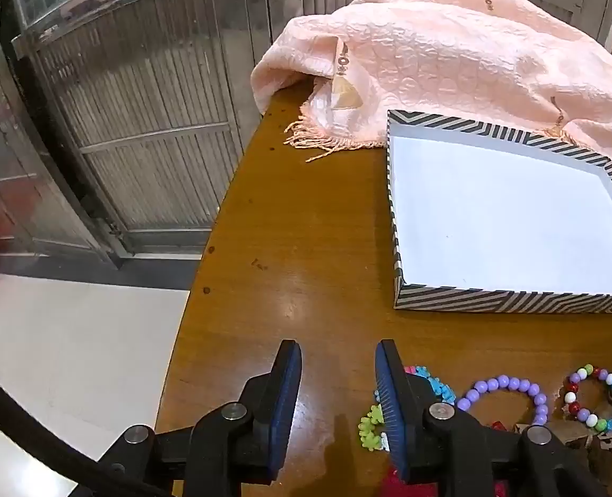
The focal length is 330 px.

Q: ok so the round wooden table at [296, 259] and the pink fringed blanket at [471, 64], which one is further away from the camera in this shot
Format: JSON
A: {"estimate": "pink fringed blanket"}
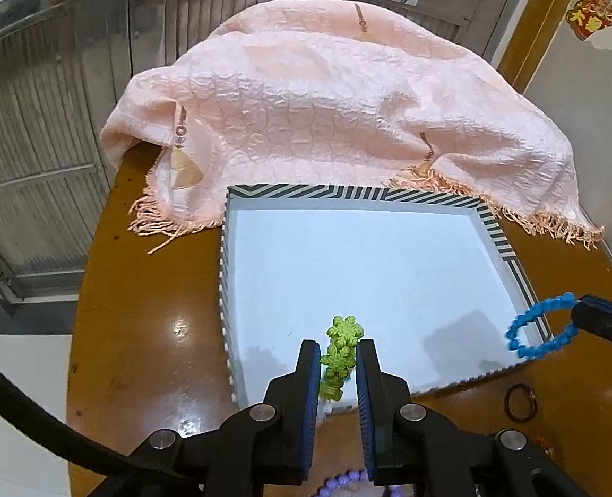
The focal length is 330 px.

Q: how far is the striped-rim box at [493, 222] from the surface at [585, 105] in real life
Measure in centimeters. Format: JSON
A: {"estimate_cm": 46.4}
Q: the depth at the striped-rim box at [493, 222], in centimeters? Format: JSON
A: {"estimate_cm": 36.9}
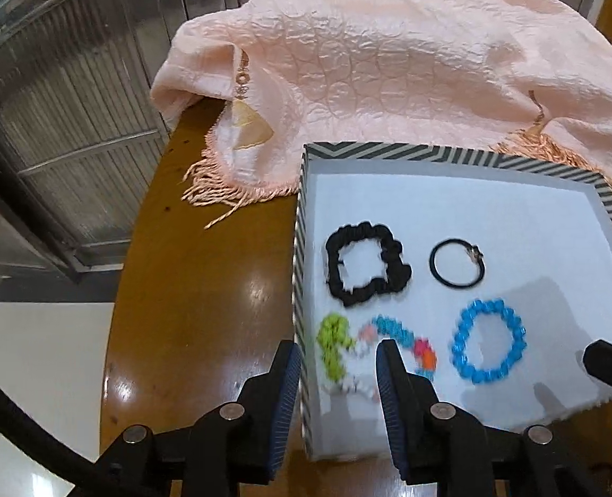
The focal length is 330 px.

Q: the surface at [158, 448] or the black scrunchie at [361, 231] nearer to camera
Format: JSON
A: {"estimate": "surface at [158, 448]"}
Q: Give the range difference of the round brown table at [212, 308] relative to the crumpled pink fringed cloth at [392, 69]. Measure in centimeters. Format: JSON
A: {"estimate_cm": -4.5}
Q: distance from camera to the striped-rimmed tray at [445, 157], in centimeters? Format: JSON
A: {"estimate_cm": 25.8}
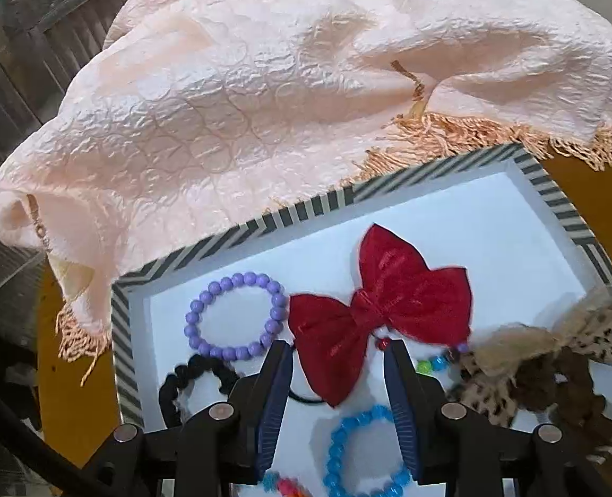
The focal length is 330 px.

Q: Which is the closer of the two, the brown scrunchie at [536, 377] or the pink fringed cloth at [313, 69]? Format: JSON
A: {"estimate": "brown scrunchie"}
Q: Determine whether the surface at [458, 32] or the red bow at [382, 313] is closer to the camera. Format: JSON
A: {"estimate": "red bow at [382, 313]"}
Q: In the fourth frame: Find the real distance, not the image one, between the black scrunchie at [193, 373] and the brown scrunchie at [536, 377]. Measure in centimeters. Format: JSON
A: {"estimate_cm": 20.9}
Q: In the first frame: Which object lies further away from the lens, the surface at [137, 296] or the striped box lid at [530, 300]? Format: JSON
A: {"estimate": "surface at [137, 296]"}
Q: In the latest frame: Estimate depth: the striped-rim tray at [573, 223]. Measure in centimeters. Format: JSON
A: {"estimate_cm": 17.5}
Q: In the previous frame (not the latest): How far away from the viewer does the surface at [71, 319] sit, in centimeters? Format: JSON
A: {"estimate_cm": 109.0}
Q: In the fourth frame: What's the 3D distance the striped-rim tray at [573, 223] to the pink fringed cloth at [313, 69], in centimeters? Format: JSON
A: {"estimate_cm": 22.2}
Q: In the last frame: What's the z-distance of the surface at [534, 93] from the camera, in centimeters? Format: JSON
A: {"estimate_cm": 23.5}
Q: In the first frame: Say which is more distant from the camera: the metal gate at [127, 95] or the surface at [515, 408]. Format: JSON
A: {"estimate": "metal gate at [127, 95]"}
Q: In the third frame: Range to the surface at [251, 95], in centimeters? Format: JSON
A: {"estimate_cm": 25.0}
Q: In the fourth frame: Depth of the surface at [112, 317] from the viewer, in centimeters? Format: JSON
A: {"estimate_cm": 18.8}
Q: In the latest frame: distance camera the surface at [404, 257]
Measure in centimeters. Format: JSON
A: {"estimate_cm": 18.4}
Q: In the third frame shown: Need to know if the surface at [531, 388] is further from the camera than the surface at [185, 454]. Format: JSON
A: {"estimate": true}
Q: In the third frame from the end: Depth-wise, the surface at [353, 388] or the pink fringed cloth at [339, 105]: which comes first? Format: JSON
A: {"estimate": "surface at [353, 388]"}
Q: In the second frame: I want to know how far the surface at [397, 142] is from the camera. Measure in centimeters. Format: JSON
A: {"estimate_cm": 41.0}
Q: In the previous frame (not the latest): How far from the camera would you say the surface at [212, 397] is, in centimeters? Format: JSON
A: {"estimate_cm": 19.6}
